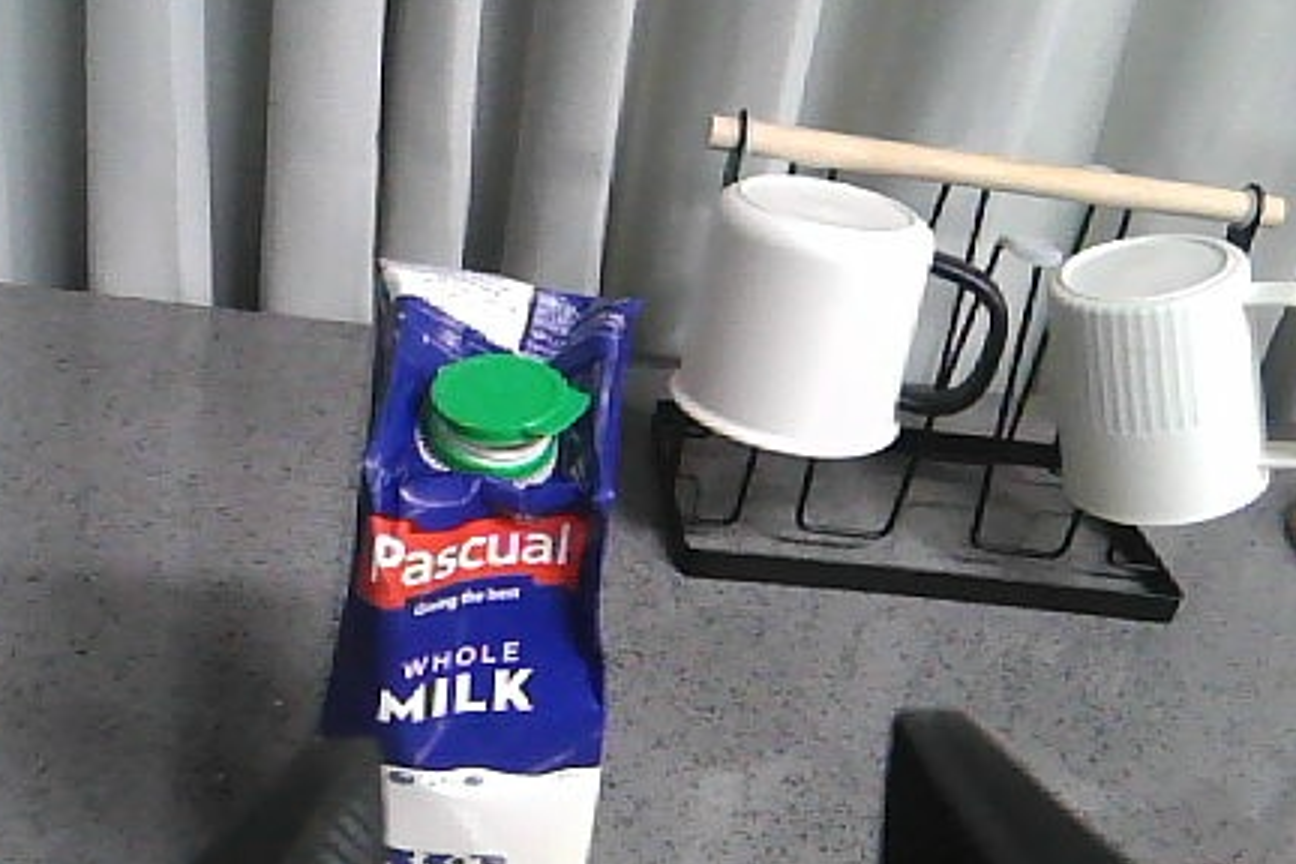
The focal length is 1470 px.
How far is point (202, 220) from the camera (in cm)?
74.0
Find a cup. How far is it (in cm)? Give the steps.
Pixel: (1150, 346)
Opposite edges: (1183, 236), (1198, 521)
Apparent span = √((1198 − 1183)² + (521 − 236)²) = 285 px
True span ≈ 11.6 cm
Distance from the camera = focal length × true span / apparent span = 1470 × 11.6 / 285 = 59.8 cm
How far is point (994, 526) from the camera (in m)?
0.695
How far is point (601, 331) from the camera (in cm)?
35.6
